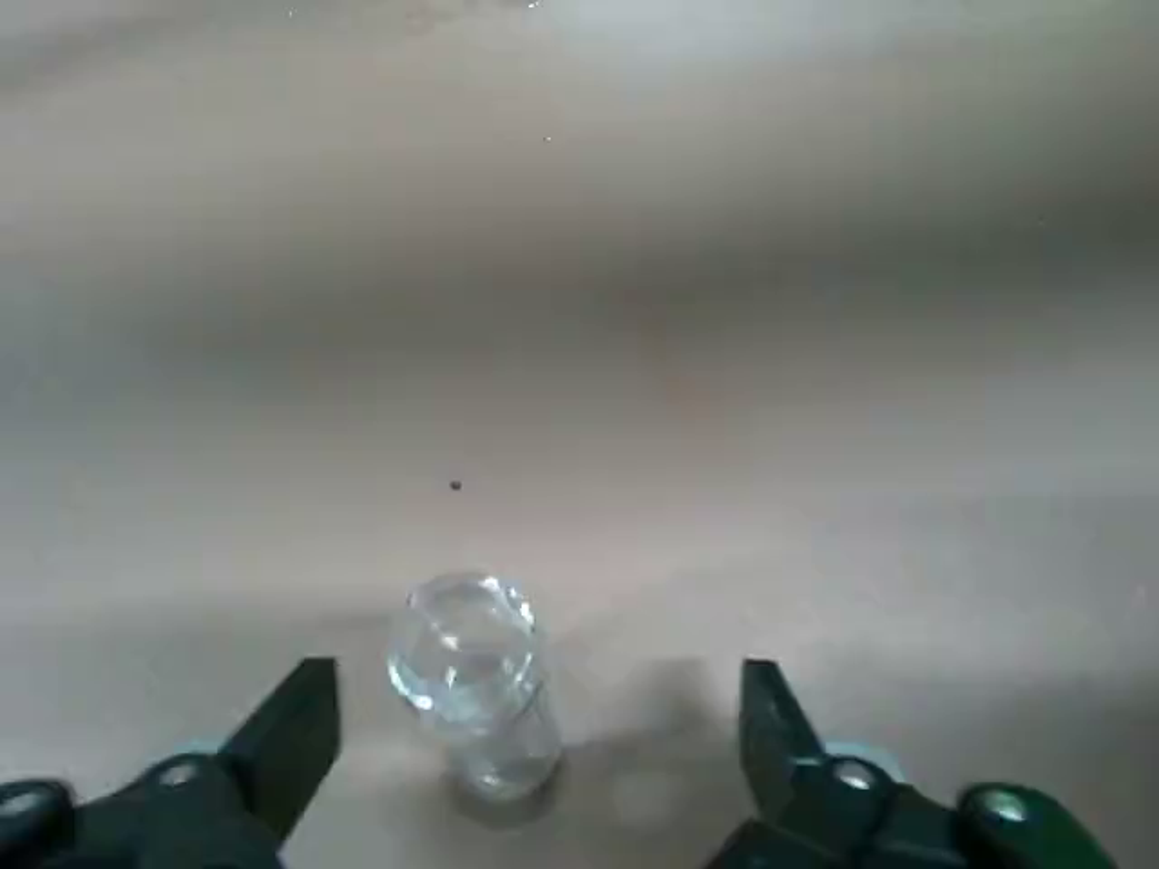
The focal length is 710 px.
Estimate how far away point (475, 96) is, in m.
0.323
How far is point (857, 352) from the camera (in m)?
0.231
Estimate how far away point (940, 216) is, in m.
0.265
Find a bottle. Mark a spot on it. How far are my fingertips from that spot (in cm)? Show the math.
Where the fingertips would meet: at (545, 672), depth ≈ 15.6 cm
Bottle: at (464, 656), depth ≈ 15.9 cm
Ahead = object depth - fingertip depth = 15.9 - 15.6 = 0.3 cm
Right of the fingertips ≈ -1.8 cm
Down from the fingertips ≈ -0.3 cm
Straight-line distance = sqrt(ahead^2 + right^2 + down^2) = sqrt(0.3^2 + (-1.8)^2 + (-0.3)^2) = 1.8 cm
